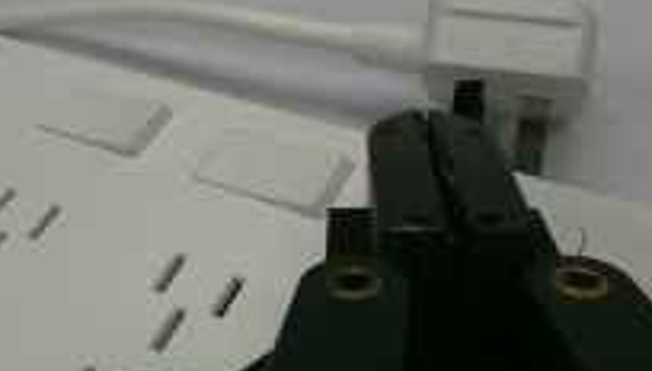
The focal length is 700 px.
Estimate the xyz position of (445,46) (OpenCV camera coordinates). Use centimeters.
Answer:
(2.5, -2.9, 14.1)

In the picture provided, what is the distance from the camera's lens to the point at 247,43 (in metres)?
0.199

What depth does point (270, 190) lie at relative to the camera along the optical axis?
0.132m

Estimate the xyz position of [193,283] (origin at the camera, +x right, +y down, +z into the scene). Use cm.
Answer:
(-2.3, 1.7, 12.4)

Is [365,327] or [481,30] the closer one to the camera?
[365,327]

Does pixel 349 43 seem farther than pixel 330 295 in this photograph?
Yes

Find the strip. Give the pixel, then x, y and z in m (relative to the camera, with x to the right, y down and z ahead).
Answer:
(55,270), at (-0.049, 0.015, 0.131)

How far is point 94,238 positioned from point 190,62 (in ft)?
0.258

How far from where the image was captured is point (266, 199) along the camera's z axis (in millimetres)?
132

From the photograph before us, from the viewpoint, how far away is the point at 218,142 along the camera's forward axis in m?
0.143

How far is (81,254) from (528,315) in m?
0.090

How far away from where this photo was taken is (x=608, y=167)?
152 mm

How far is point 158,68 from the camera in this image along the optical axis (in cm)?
19.8

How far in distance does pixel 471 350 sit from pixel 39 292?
84mm

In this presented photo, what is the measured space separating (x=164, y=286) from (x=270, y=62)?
85 millimetres

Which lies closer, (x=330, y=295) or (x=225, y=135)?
(x=330, y=295)

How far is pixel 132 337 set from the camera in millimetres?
120

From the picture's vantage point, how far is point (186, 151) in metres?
0.143
